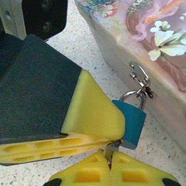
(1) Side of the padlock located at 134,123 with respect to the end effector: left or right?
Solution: Right.
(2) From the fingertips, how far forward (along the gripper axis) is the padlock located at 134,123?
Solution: 1.6 centimeters.
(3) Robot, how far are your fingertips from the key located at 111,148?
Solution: 0.7 centimeters.
